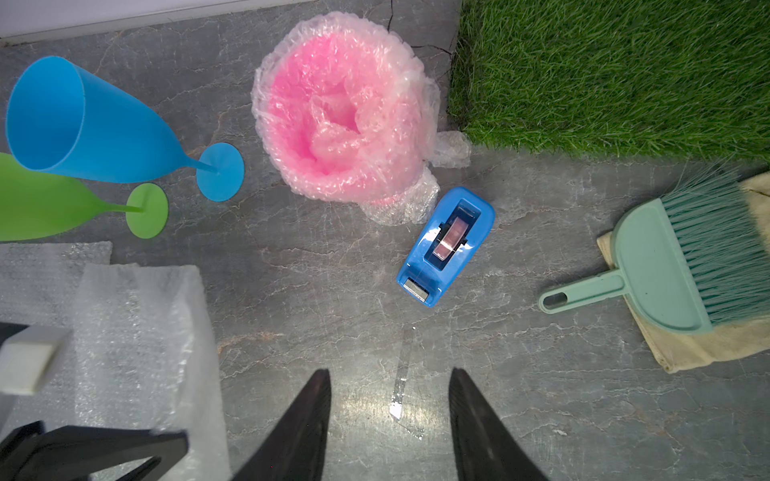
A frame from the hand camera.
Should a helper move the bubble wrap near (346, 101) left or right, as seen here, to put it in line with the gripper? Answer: Right
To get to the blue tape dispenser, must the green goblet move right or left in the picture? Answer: Right
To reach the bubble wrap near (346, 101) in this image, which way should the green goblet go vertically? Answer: Up
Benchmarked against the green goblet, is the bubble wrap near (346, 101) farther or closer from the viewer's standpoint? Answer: Closer
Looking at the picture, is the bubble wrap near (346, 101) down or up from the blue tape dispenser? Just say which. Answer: Up
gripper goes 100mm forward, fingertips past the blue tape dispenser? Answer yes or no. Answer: No
